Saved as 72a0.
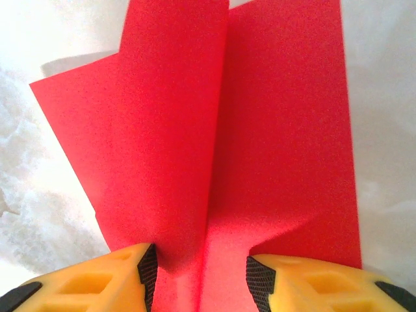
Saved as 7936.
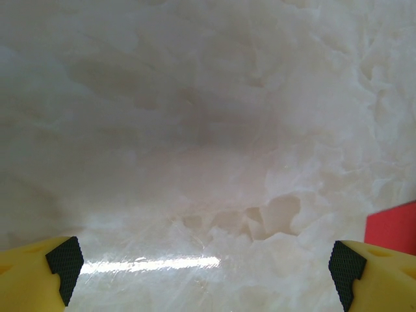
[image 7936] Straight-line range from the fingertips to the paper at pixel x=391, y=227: 19.0 centimeters.
